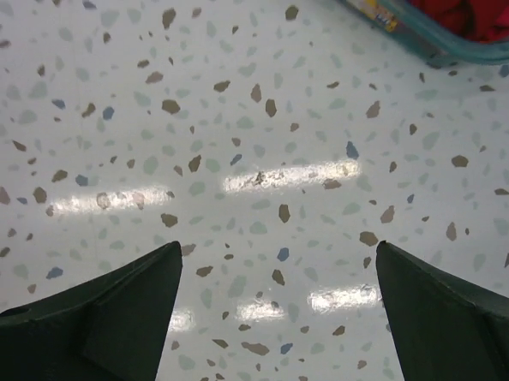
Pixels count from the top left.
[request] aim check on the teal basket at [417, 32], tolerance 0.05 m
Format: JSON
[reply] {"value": false}
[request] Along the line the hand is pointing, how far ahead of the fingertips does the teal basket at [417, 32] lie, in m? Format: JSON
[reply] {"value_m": 0.241}
